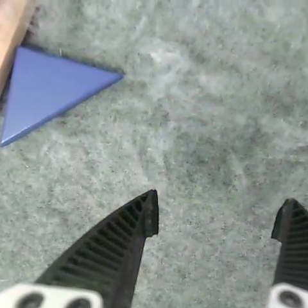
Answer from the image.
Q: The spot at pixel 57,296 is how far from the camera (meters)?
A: 0.074 meters
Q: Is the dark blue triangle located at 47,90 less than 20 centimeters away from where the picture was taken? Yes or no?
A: Yes
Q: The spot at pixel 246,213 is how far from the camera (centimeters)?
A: 15.5 centimeters
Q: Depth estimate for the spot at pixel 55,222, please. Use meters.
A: 0.162 meters
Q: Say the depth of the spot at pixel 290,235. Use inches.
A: 3.8 inches
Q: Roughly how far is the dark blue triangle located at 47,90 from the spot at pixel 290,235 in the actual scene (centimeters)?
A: 12.0 centimeters
